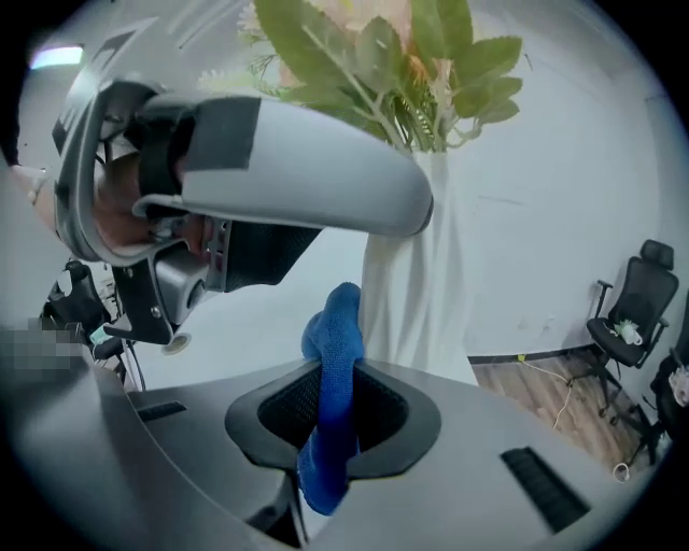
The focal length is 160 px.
between the surface at x=337, y=389 and the surface at x=355, y=251 which is further from camera

the surface at x=355, y=251

Give me the range from the camera to the blue cloth at pixel x=332, y=335.

about 80 mm

Which of the surface at x=481, y=209 and the surface at x=325, y=376 is at the greater distance from the camera?

the surface at x=481, y=209

